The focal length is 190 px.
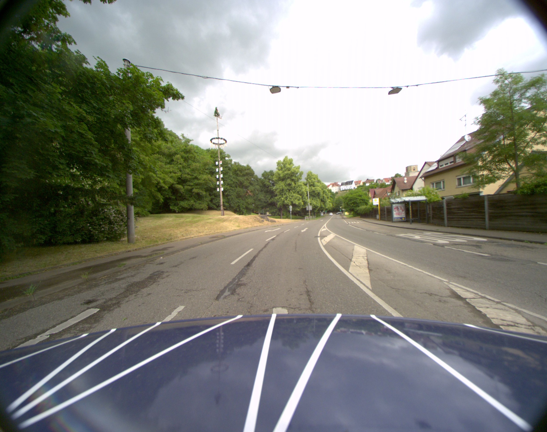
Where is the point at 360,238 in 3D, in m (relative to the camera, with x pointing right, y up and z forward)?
(5.55, -1.33, 12.48)

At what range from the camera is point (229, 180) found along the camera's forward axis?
4768 cm

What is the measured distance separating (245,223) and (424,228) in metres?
18.9

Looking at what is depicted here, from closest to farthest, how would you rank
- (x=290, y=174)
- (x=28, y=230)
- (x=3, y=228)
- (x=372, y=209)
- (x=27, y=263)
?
(x=3, y=228) → (x=28, y=230) → (x=27, y=263) → (x=372, y=209) → (x=290, y=174)

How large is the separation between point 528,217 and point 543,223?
618 mm

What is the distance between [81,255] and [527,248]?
17891 millimetres

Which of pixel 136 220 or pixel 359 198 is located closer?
pixel 136 220

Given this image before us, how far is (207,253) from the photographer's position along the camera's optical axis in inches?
356

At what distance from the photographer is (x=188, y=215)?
3359 centimetres

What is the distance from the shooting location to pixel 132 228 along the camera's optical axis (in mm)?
10088

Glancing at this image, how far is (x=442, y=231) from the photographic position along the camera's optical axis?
12966 millimetres

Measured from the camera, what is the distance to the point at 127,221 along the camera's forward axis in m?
9.98

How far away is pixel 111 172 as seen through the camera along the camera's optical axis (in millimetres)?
6931

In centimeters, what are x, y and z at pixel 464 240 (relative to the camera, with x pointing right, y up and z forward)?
(986, -114, 999)

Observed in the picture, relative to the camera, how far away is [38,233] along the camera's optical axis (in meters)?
6.21

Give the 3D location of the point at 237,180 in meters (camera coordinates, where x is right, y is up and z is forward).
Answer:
(-11.36, 11.65, 59.45)

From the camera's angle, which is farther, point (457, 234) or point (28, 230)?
point (457, 234)

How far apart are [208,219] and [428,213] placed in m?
24.8

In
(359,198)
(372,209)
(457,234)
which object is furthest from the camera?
(359,198)

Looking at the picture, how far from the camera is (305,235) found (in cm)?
1552

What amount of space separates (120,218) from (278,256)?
395 inches

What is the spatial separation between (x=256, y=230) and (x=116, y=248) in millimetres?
12309

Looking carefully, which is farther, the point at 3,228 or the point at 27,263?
the point at 27,263
